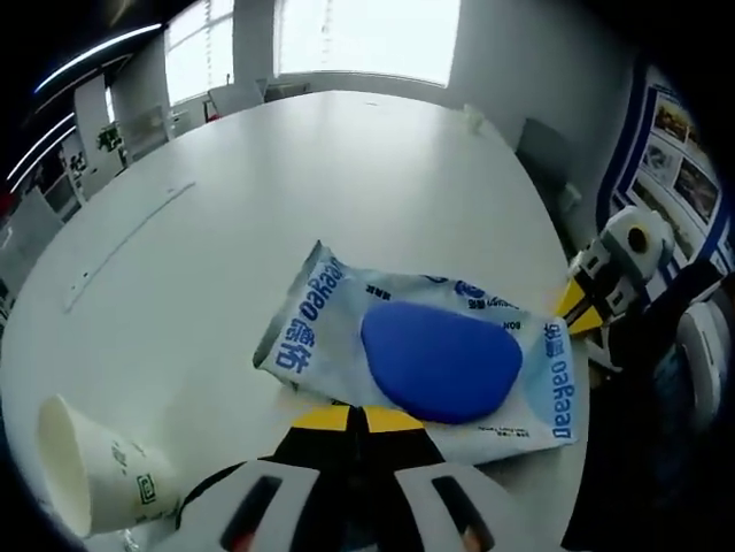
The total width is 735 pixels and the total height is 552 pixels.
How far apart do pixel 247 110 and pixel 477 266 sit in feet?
3.75

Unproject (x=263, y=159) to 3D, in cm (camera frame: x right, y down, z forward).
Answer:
(-16.9, -22.6, 34.6)

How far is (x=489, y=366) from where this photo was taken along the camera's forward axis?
0.12 m

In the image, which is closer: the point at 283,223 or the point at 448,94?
the point at 283,223

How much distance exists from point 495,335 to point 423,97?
221.4cm

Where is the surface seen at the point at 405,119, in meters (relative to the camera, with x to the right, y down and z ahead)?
(0.138, -0.552, 0.626)

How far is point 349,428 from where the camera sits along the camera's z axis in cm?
8.5

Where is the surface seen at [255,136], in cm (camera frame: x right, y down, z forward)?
(-25.4, -36.8, 44.9)

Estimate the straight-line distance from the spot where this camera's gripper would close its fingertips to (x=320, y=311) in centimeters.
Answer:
4.6

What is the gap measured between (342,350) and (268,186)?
0.25 m

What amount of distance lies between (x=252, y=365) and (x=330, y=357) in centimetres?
5.9

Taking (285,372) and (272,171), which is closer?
(285,372)

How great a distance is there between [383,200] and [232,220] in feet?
0.57

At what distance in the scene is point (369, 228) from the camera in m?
0.23

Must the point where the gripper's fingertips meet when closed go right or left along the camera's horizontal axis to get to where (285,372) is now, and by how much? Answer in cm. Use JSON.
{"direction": "left", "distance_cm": 3.7}

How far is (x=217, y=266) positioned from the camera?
0.19 m

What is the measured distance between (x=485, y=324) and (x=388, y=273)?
79 millimetres

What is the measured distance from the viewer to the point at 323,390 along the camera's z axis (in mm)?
113

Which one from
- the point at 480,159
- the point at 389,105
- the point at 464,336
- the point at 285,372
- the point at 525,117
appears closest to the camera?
the point at 285,372

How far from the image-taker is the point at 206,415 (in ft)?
0.38

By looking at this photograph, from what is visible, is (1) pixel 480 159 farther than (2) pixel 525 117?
No

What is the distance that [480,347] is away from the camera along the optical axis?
0.13 m

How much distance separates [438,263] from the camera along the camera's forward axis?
0.21m

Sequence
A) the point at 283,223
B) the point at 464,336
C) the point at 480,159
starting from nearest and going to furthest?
the point at 464,336, the point at 283,223, the point at 480,159

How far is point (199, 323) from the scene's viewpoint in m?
0.15

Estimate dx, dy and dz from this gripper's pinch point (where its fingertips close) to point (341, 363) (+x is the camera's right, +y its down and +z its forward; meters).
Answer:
(-0.009, -0.013, 0.000)

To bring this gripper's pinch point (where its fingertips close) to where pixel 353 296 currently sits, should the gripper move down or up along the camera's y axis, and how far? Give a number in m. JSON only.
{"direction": "up", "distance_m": 0.048}
